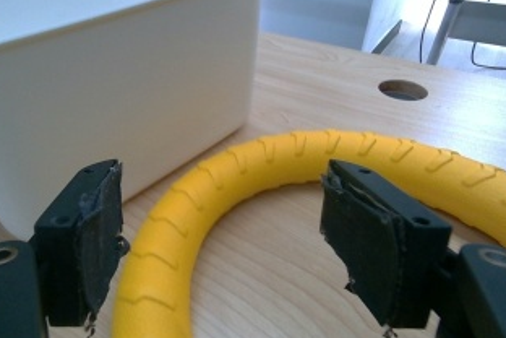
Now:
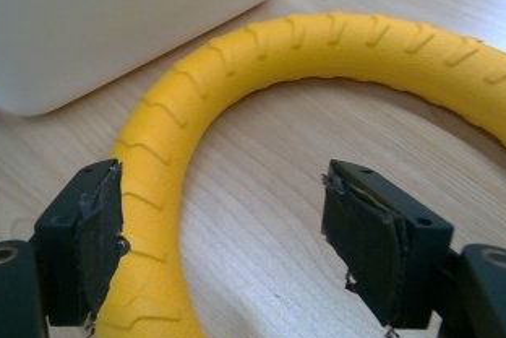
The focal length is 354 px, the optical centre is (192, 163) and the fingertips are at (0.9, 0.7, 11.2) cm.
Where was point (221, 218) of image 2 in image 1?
[229, 318]
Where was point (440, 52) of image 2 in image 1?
[385, 152]
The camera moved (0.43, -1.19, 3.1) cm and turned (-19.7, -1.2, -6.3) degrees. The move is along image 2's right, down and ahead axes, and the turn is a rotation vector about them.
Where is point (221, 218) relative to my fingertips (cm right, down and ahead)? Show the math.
In image 1: (229, 318)
Lens distortion: small
Corrected for the turn = (229, 318) rotated by (19.7, 1.2, 6.3) degrees = (224, 191)
Disparity in y = 191 - 218 = -27 px
Pixels from centre = 191 - 163 = 28 px
Depth = (focal length × move down - pixels from centre × move ahead) / disparity = (354 × (-1.19) - 28 × 3.1) / (-27) = (-421.26 - 86.8) / (-27) = -508.06 / (-27) = 18.8 cm
Right of the camera = (x - centre x) × depth / focal length = (221 - 192) × 18.8 / 354 = 1.5 cm
Down from the camera = (y - centre y) × depth / focal length = (218 - 163) × 18.8 / 354 = 2.9 cm
From the fingertips = (right, down, depth) - fingertips = (1.5, 2.9, 18.8) - (0.9, 0.7, 11.2) = (0.6, 2.2, 7.6) cm
Between the fingers? no
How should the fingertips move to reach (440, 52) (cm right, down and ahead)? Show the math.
In image 1: (385, 152)
Lens distortion: small
Corrected for the turn = (385, 152) rotated by (19.7, 1.2, 6.3) degrees = (414, 47)
Disparity in x = 414 - 440 = -26 px
Pixels from centre = 414 - 192 = 222 px
Depth = (focal length × move right - pixels from centre × move ahead) / disparity = (354 × 0.43 - 222 × 3.1) / (-26) = (152.22 - 688.2) / (-26) = -535.98 / (-26) = 20.6 cm
Right of the camera ≈ 14.6 cm
Down from the camera ≈ -6.5 cm
From the fingertips = (right, down, depth) - fingertips = (14.6, -6.5, 20.6) - (0.9, 0.7, 11.2) = (13.7, -7.2, 9.4) cm
Between the fingers? no
